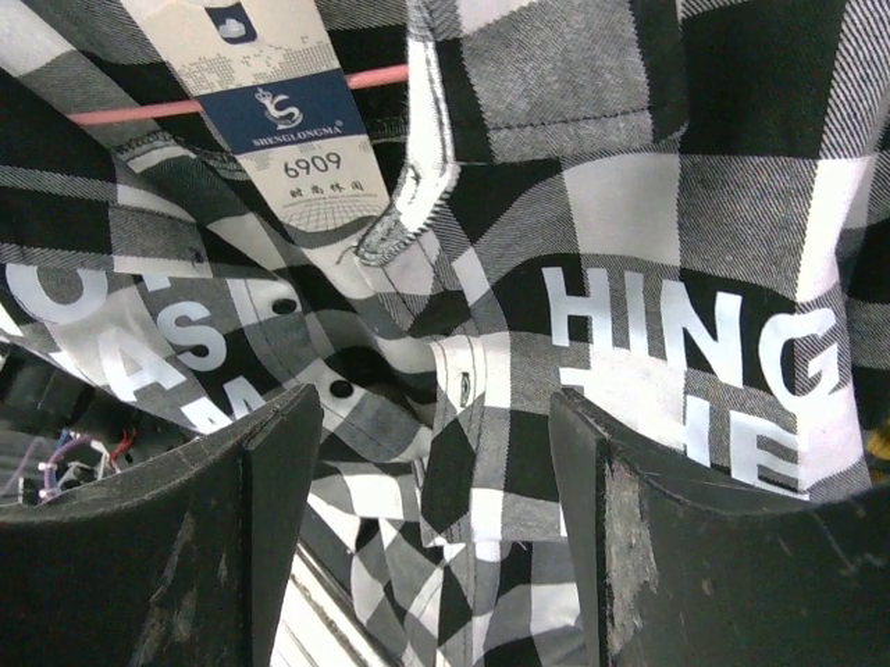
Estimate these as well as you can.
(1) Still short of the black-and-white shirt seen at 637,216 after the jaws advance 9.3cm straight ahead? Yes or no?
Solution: No
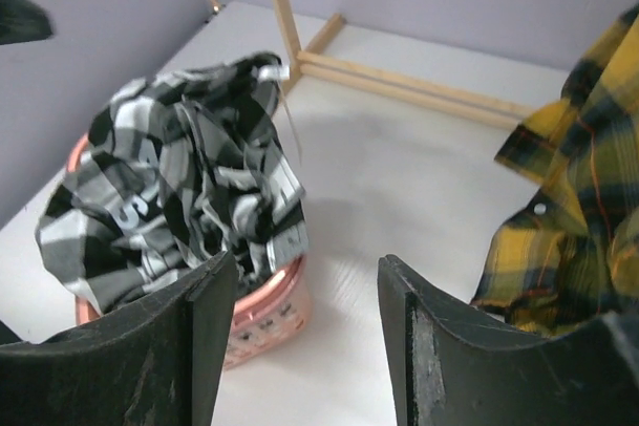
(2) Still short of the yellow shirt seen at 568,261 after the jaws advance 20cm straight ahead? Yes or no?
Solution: No
